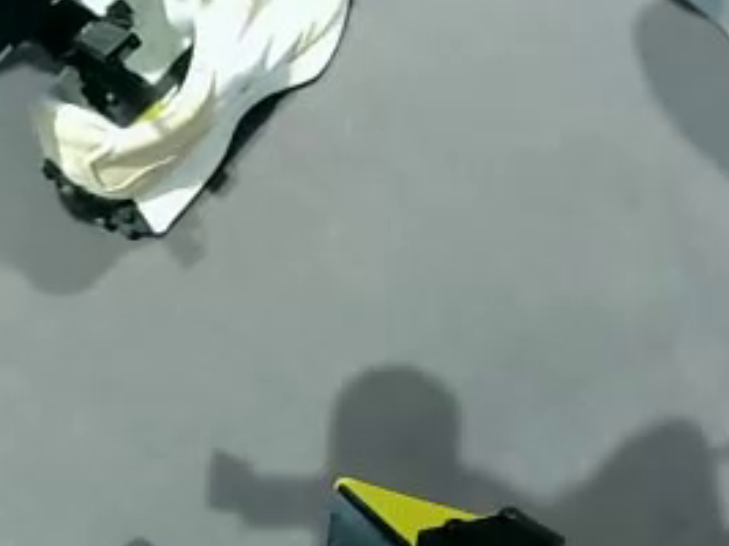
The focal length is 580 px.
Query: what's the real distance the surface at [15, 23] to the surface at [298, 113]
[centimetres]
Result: 21.5cm
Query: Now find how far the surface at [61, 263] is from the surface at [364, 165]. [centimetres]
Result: 21.1cm
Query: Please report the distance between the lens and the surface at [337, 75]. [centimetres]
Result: 39.3cm
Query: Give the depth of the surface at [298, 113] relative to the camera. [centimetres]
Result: 38.3cm
